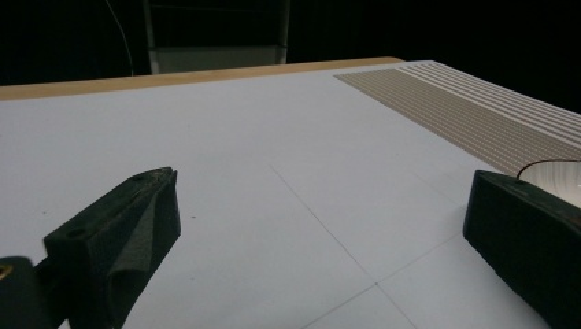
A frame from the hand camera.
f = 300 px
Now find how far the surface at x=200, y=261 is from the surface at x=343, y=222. 10.5 centimeters
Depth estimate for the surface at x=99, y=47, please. 137.4 centimeters
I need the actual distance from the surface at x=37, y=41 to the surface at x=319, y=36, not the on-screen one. 129.5 centimeters
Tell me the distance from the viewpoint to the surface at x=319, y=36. 158.1 centimeters
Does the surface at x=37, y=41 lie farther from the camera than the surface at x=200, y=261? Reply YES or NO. YES
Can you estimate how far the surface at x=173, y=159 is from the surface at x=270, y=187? 9.2 centimeters
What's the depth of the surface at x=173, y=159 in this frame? 26.4 centimeters
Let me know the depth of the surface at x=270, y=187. 24.8 centimeters
